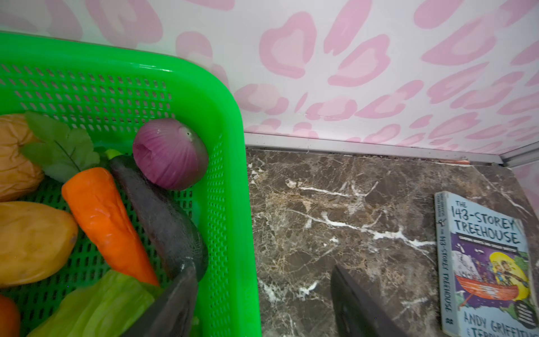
the green basket at (102, 88) sideways distance from gripper: 15.5 centimetres left
the cabbage at (104, 308) from fingertips, gripper axes: 9.9 centimetres left / 4.0 centimetres down / 0.9 centimetres forward
the food at (169, 149) sideways correction: 8.7 centimetres left
fingers to the food at (169, 149) forward along the tool axis: 10.9 centimetres
sideways alignment to the carrot at (90, 194): 15.5 centimetres left
vertical error from the gripper axis to the food at (169, 149), wrist view: 2.2 centimetres up
